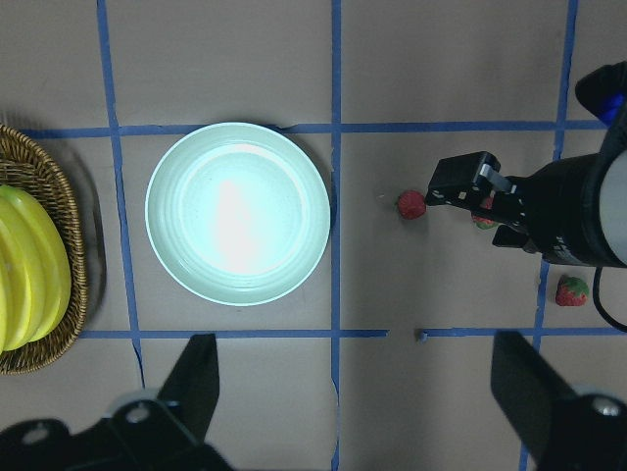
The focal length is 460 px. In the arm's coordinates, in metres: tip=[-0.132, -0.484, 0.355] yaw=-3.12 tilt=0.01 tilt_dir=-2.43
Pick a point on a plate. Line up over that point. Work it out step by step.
Plate: pixel (238, 213)
Where the gripper would land: (336, 206)
Error right in the image ~ -0.107 m
Error up in the image ~ -0.006 m
Image right, in the arm's axes = (cos(yaw), sin(yaw)) = (cos(-3.12), sin(-3.12)) = (-1.000, -0.022)
Image up, in the arm's axes = (-sin(yaw), cos(yaw)) = (0.022, -1.000)
Move = error right * image right + error up * image up = -0.107 * (-1.000, -0.022) + (-0.006) * (0.022, -1.000) = (0.107, 0.008) m
New position = tip + move = (-0.132, -0.484) + (0.107, 0.008) = (-0.025, -0.476) m
Distance to move = sqrt(0.107**2 + 0.008**2) = 0.107 m
Lined up before the move (within 0.02 m)? 0.107 >= 0.02, so no
